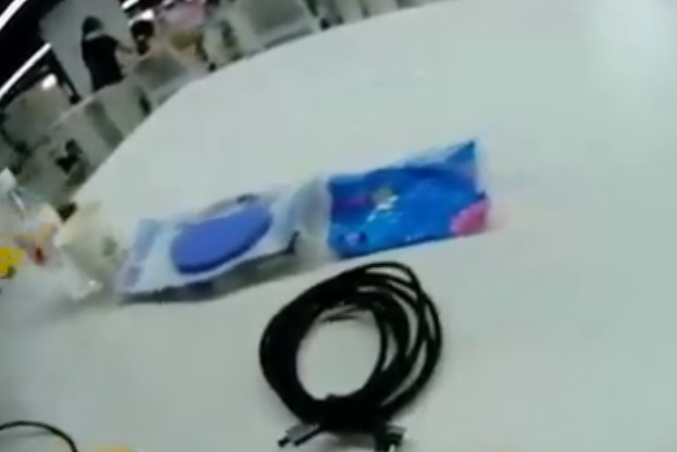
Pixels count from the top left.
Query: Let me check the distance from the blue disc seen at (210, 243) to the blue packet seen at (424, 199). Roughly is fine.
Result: The distance is about 0.19 m.
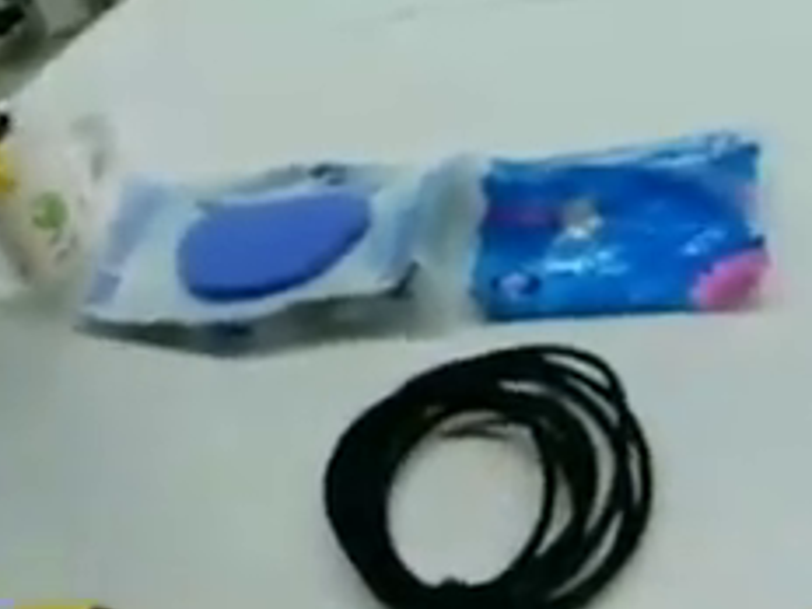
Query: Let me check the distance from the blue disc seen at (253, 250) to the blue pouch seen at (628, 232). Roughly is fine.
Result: The distance is about 0.18 m.
